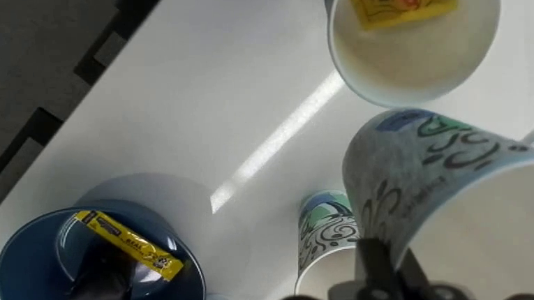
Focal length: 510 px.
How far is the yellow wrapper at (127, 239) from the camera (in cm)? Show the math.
Physical size ≈ 10.4 cm
Edge pixels: (84, 211), (177, 273)
Size in pixels = √((177 - 84)² + (273 - 211)²) = 112 px
Depth = focal length × physical size / size in pixels = 510 × 10.4 / 112 = 47.4 cm
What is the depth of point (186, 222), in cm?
49.5
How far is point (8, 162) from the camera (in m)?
0.575
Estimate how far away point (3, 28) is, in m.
1.181
